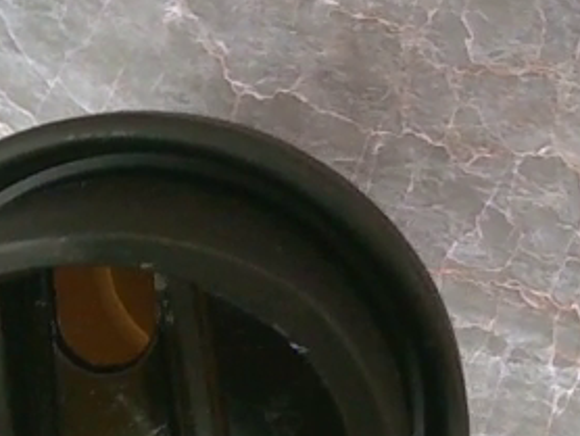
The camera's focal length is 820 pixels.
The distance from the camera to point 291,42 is 21.1 cm.
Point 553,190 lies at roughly 21.6 cm from the camera.
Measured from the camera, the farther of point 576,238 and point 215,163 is point 576,238.
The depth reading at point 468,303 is 22.3 cm.
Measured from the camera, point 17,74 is 21.4 cm away.
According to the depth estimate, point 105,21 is 21.1 cm from the camera.
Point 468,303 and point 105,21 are 12.3 cm apart.
